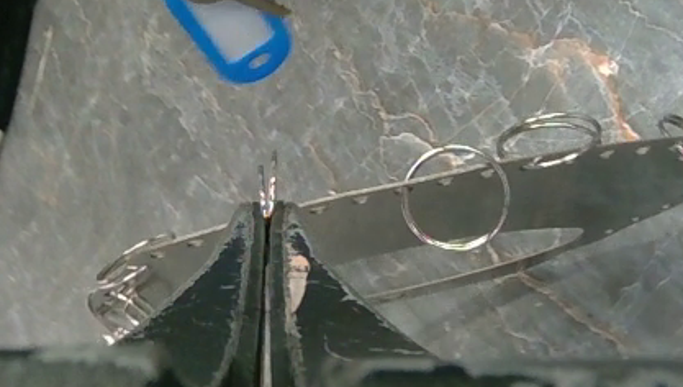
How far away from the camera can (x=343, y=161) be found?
12.71 inches

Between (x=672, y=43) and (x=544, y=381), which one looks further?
(x=672, y=43)

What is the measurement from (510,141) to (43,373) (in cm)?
25.4

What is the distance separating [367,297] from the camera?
0.998 ft

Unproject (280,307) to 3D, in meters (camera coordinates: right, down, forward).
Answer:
(-0.008, 0.015, 0.095)

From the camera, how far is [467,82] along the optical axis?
0.29 m

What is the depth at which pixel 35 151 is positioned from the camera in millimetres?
506

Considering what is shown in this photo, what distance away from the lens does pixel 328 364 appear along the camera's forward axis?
0.08 metres

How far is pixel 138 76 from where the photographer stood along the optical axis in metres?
0.43

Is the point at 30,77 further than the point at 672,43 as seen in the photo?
Yes

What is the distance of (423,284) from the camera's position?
289 mm

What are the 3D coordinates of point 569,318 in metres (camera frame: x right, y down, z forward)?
(0.076, 0.042, 0.252)

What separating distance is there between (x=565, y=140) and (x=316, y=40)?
5.35 inches

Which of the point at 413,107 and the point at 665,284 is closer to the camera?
the point at 665,284

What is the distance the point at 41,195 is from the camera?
48.8cm

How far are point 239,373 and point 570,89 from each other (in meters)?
0.22

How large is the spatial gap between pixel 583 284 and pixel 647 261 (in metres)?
0.02

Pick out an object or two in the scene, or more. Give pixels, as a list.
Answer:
- keyring [554,123]
